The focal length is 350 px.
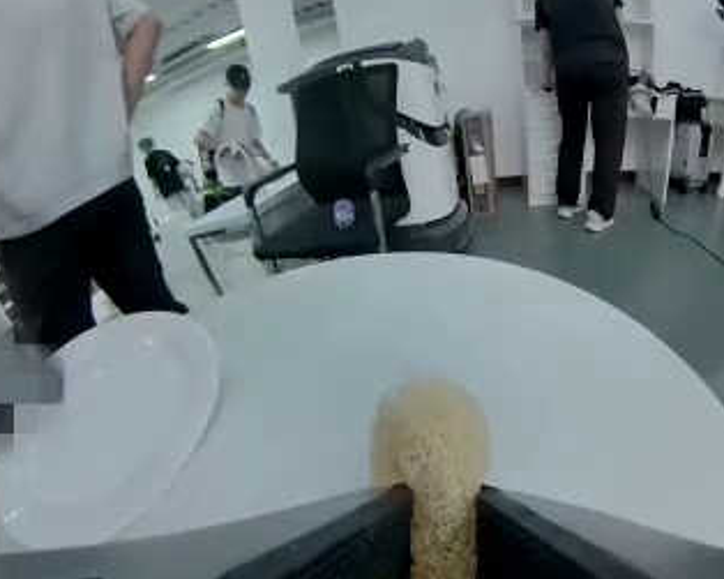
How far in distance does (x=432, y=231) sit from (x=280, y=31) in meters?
1.462

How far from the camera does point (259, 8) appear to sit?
1.708m

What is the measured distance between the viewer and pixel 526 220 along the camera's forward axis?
1.980m

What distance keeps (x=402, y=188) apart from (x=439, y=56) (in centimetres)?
157.5

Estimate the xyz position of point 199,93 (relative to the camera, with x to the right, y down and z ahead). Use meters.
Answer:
(-2.142, -2.454, 4.136)

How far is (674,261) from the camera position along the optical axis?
4.058 ft

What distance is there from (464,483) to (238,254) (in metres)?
2.669

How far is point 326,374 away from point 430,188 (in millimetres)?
1466

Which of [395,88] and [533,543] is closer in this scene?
[533,543]

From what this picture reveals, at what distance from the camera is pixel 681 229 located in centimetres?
144.9

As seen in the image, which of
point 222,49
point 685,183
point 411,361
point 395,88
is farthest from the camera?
point 222,49

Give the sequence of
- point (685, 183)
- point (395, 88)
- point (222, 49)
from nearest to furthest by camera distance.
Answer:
1. point (395, 88)
2. point (685, 183)
3. point (222, 49)

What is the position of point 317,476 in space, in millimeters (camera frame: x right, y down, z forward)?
(-27, 97, 173)

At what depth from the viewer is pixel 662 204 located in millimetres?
1744

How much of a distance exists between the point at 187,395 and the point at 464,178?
7.276 ft

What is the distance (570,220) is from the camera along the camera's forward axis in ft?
6.057

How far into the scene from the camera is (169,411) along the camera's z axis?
263 millimetres

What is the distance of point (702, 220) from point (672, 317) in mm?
1155

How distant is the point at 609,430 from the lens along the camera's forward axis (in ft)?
0.442

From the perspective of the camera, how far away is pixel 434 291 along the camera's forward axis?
0.912 ft

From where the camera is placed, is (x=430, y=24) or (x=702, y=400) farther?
(x=430, y=24)

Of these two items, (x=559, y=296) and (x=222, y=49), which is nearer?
(x=559, y=296)

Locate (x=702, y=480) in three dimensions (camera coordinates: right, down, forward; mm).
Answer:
(144, 85, 92)
